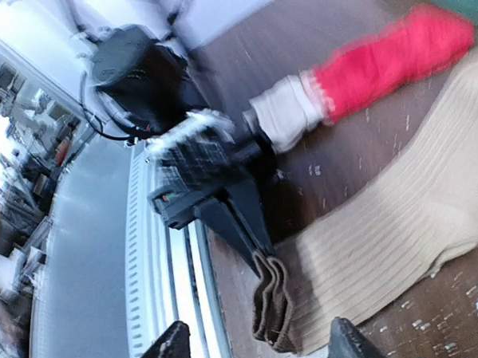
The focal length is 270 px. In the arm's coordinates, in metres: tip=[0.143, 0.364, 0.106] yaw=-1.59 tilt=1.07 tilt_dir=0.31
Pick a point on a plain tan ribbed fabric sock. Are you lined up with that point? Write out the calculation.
Plain tan ribbed fabric sock: pixel (420, 215)
Going straight down, the gripper lands at: (337, 334)
Offset right in the picture: about 0.075 m
Offset up in the picture: about 0.071 m
Picture right, in the arm's axes = (cos(yaw), sin(yaw)) = (cos(-1.59), sin(-1.59)) = (-0.019, -1.000)
Picture up, in the arm's axes = (-sin(yaw), cos(yaw)) = (1.000, -0.019)
Move = offset right * picture right + offset up * picture up = 0.075 * (-0.019, -1.000) + 0.071 * (1.000, -0.019) = (0.070, -0.076) m
New position = tip + move = (0.143, 0.364) + (0.070, -0.076) = (0.213, 0.288) m
Length of the move = sqrt(0.070^2 + (-0.076)^2) = 0.103 m
Lined up (within 0.02 m)? 0.103 >= 0.02, so no
